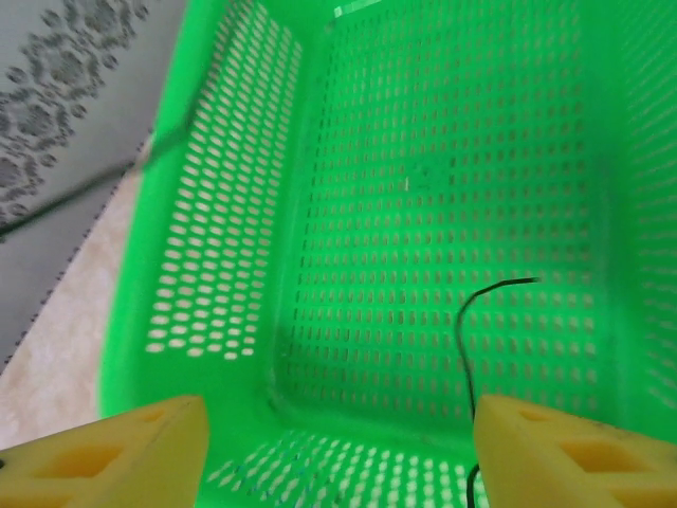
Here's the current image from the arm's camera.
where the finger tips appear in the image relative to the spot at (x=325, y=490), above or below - above
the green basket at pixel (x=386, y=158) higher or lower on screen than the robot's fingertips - higher
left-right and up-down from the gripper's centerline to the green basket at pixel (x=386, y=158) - 0.03 m to the right, 0.01 m up
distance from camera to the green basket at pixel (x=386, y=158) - 0.27 m
